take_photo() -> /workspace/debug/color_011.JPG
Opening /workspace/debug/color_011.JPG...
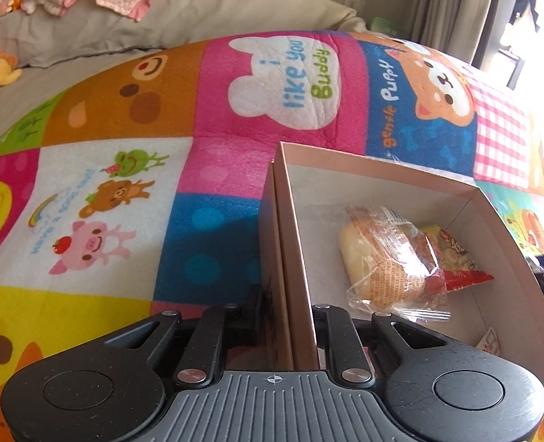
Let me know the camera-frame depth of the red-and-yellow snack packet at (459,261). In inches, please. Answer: 7.7 inches
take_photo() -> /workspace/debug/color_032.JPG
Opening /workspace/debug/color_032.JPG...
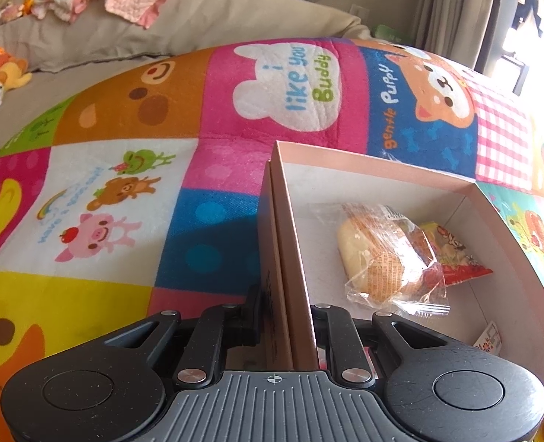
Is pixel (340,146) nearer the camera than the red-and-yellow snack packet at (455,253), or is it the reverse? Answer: the red-and-yellow snack packet at (455,253)
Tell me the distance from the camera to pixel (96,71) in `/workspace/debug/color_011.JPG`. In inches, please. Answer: 23.7 inches
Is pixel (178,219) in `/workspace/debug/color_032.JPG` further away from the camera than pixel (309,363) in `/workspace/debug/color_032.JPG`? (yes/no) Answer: yes
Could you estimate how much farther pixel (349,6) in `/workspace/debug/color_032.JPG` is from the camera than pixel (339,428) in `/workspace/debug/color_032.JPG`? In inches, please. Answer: 31.2 inches
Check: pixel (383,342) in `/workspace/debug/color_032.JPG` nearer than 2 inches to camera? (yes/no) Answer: no
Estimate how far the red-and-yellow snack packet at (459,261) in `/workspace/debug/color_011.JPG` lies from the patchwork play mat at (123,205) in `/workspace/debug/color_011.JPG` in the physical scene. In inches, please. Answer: 11.1 inches
